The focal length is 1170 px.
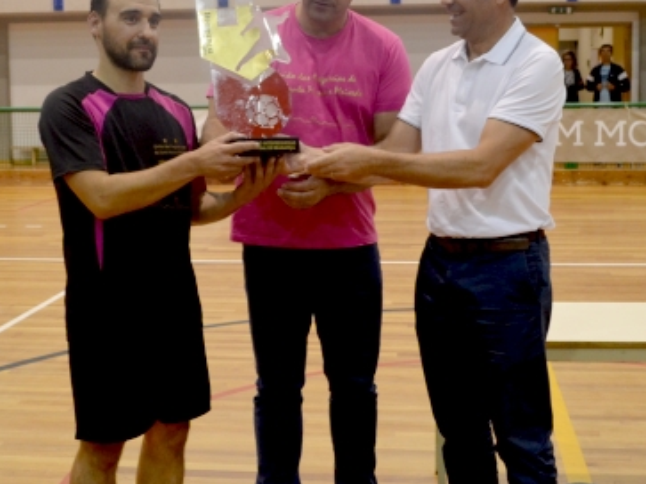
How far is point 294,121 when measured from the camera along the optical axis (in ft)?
11.8

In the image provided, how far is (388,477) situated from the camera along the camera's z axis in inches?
175

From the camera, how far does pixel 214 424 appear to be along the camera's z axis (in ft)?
16.8

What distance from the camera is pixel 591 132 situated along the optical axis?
15.2 m

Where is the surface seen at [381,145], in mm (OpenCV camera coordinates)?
(170, -283, 3442)

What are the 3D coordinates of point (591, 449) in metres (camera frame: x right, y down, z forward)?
(1.09, 0.85, 4.81)

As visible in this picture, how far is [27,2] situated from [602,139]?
349 inches

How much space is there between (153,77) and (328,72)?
15.5 metres

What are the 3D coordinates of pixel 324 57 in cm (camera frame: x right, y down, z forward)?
(0, -56, 359)

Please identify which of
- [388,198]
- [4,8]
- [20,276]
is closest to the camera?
[20,276]

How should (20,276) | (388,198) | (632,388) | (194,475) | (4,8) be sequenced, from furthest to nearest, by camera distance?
1. (4,8)
2. (388,198)
3. (20,276)
4. (632,388)
5. (194,475)

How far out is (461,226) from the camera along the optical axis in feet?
10.4

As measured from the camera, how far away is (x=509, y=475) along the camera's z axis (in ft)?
10.6

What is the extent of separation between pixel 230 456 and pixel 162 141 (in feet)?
6.36

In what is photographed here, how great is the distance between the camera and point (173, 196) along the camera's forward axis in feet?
10.5

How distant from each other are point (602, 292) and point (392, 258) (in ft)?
6.45

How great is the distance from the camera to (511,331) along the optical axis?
3.14 m

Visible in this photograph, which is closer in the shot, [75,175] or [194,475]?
[75,175]

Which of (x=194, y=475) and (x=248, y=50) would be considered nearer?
(x=248, y=50)

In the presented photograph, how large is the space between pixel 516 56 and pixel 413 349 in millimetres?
3568

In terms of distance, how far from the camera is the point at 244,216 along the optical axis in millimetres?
3643

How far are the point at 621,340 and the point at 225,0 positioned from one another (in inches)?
582

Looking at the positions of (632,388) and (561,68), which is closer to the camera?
(561,68)
